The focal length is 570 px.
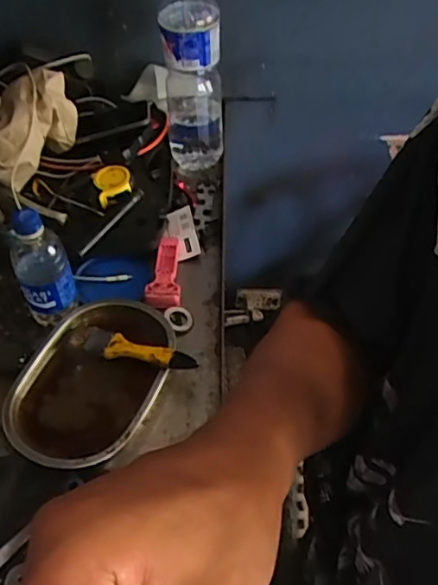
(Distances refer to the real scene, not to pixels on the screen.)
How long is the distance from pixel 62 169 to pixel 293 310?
0.60m

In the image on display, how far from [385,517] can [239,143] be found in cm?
87.1

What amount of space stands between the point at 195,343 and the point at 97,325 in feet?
0.41

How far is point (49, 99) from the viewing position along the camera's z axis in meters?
0.79

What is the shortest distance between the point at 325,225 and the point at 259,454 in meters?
1.13

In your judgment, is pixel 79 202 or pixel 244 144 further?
pixel 244 144

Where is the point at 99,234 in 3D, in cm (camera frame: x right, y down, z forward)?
(-16.0, -7.7, 75.5)

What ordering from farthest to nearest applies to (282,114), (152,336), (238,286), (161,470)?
(238,286), (282,114), (152,336), (161,470)

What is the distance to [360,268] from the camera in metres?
0.36

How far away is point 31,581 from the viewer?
173 millimetres

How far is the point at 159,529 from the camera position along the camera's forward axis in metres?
0.18

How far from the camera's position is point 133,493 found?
0.632ft

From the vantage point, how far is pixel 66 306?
706 millimetres

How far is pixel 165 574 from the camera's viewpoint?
0.18 metres

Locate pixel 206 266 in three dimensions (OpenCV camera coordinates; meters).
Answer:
(-0.017, -0.036, 0.794)

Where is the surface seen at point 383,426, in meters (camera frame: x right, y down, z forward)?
(0.103, 0.084, 0.364)

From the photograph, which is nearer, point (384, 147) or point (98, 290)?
point (98, 290)

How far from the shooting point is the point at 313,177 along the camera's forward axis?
1219 mm

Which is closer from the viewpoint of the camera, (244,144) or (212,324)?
(212,324)

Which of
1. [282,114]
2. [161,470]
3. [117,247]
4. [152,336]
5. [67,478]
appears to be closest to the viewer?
[161,470]

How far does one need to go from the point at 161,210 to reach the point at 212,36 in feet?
0.83

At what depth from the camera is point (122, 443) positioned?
23.37 inches

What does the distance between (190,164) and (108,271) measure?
0.29 m
